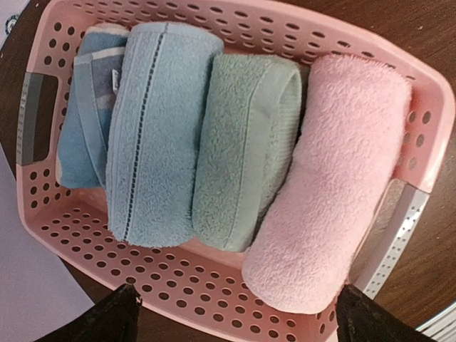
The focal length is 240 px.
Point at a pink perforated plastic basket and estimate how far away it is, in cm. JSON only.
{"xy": [190, 283], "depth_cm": 18.5}
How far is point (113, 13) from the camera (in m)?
0.14
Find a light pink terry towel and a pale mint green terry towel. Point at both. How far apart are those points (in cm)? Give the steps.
Light pink terry towel: at (315, 224), depth ≈ 12.4 cm
Pale mint green terry towel: at (251, 124), depth ≈ 12.9 cm
Difference across the image ≈ 6.5 cm
Depth difference = 12.9 − 12.4 = 0.5 cm
Total distance = √(difference across the image² + depth difference²) = √(6.5² + 0.5²) = 6.5 cm
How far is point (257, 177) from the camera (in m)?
0.14
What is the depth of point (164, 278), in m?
0.18
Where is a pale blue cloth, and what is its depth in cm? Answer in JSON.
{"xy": [160, 105], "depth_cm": 13.7}
